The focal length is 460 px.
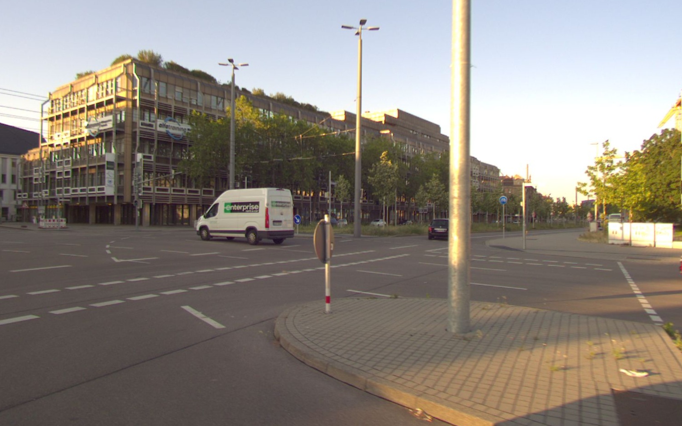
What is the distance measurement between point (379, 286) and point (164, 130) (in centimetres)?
5504

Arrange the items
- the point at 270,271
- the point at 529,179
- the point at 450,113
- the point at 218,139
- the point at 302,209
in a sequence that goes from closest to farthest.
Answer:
the point at 450,113 → the point at 270,271 → the point at 302,209 → the point at 529,179 → the point at 218,139

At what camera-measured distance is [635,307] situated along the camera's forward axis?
28.3ft

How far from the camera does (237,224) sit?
22.3 m

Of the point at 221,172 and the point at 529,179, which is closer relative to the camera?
the point at 529,179

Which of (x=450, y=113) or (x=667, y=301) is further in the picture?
(x=667, y=301)

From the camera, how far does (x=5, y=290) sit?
8.54 meters

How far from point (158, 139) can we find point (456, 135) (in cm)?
6063

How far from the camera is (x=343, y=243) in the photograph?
27386mm

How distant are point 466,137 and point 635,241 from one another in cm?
2963

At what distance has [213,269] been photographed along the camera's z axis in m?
12.9

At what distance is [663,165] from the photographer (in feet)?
248

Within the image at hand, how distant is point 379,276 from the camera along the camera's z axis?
1272cm

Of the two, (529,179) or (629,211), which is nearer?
(529,179)

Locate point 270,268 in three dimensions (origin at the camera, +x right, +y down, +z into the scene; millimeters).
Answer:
(-2143, 1629, 13710)

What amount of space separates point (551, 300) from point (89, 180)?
66.5 meters

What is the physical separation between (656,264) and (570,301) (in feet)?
45.4

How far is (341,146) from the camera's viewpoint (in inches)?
2881

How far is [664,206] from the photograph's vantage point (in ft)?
246

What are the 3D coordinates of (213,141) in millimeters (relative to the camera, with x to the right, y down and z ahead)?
(-15536, -8404, 54319)

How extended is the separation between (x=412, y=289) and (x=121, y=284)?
641 cm

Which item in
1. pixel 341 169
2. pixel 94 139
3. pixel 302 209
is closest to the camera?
pixel 302 209

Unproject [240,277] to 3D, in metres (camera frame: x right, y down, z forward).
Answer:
(-2.51, 1.56, 11.20)
